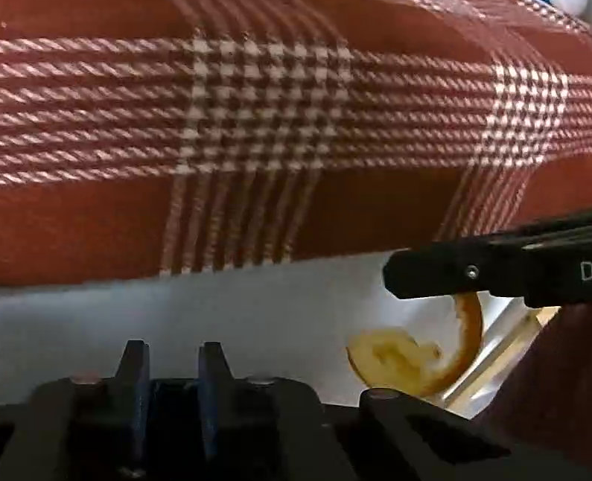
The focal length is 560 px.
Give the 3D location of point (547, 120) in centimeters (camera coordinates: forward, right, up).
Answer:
(38.0, 19.2, 8.6)

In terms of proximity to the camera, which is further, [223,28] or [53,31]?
[223,28]

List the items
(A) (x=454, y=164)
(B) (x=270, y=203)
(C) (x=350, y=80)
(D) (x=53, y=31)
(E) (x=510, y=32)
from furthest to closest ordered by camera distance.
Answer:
(E) (x=510, y=32)
(A) (x=454, y=164)
(B) (x=270, y=203)
(C) (x=350, y=80)
(D) (x=53, y=31)

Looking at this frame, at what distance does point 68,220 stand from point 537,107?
321mm

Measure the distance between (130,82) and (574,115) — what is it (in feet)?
1.11

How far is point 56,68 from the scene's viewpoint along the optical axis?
0.22 metres

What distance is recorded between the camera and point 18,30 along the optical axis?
21.0 centimetres

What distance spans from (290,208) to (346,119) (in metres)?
0.06

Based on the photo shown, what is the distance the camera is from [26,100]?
0.712 feet

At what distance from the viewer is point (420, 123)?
326mm

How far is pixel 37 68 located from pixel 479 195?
313 mm

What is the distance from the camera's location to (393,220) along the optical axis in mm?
376

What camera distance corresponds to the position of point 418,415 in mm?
93

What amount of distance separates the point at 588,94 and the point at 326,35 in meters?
0.25

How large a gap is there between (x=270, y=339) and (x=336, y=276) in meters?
0.09

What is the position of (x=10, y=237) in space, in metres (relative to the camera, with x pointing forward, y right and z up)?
(0.258, -0.145, 0.001)

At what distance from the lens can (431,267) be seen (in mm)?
213

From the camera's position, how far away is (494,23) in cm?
42.0

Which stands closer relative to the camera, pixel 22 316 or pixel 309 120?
pixel 309 120

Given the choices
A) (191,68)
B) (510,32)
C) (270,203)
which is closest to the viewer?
(191,68)

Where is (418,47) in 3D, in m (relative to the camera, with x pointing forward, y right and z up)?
(0.315, 0.077, 0.114)

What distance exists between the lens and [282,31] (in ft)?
0.89

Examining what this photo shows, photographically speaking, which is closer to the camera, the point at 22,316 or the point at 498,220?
the point at 22,316
